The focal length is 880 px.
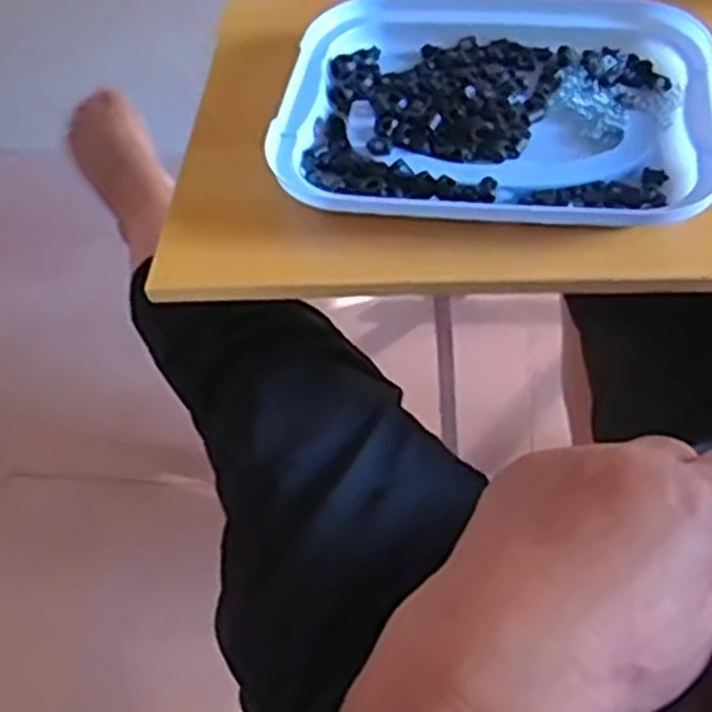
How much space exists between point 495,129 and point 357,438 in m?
0.206

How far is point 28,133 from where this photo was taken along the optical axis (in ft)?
4.915

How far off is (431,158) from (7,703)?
28.41 inches

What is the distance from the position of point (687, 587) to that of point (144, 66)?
1274mm

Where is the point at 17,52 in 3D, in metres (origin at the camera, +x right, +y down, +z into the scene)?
(-0.529, -0.482, 1.388)

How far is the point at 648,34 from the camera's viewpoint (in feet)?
1.790

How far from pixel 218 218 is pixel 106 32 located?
949mm

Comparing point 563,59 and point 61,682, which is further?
point 61,682

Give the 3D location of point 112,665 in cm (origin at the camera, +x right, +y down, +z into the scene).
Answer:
(-23.9, 30.4, 93.6)

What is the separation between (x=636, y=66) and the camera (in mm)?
544

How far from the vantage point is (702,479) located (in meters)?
0.259

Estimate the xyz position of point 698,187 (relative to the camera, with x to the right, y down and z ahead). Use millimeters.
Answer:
(191, -94, 473)

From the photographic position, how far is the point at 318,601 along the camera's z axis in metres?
0.452

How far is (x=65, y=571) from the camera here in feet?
3.274

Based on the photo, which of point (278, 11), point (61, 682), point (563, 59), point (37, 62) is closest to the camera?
point (563, 59)

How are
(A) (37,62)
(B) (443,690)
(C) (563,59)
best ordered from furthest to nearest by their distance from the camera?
(A) (37,62) > (C) (563,59) > (B) (443,690)

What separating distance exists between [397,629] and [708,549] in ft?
0.297

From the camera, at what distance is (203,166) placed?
539 mm

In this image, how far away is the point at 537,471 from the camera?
282mm

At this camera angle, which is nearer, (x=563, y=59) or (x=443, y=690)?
(x=443, y=690)

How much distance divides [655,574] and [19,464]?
95.7 centimetres

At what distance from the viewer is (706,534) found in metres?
0.250
